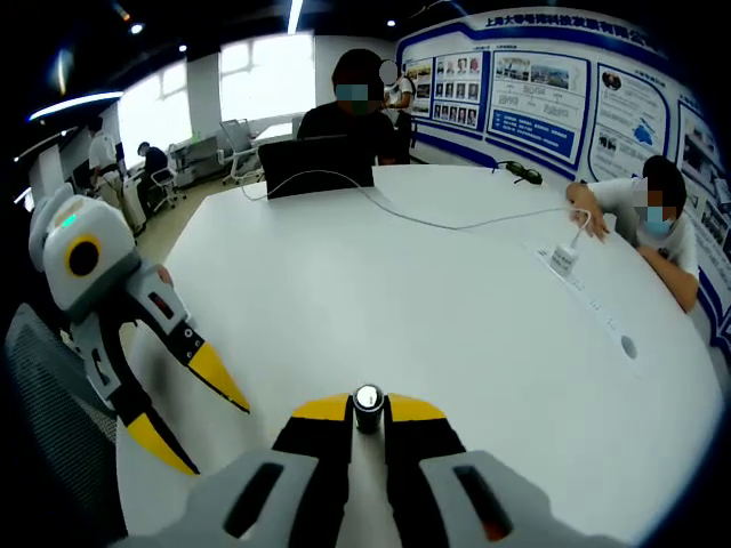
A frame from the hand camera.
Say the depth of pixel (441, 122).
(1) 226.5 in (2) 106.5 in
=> (2)
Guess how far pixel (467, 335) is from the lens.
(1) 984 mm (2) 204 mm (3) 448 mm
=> (2)
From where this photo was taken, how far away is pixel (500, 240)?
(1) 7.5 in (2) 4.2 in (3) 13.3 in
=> (3)
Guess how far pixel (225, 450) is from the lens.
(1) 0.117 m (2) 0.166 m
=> (1)
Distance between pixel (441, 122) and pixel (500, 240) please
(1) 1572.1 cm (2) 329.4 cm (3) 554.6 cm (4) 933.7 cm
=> (2)
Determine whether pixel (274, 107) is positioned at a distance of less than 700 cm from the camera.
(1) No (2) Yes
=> (2)
